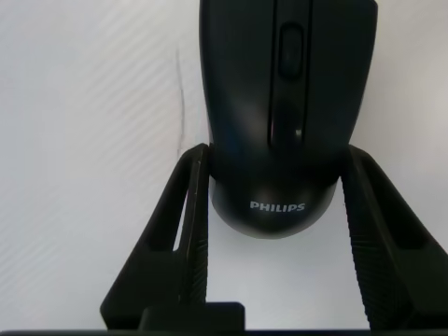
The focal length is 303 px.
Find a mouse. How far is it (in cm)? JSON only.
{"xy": [279, 84], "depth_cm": 9.5}
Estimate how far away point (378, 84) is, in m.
0.162
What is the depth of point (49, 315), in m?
0.207
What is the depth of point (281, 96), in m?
0.096
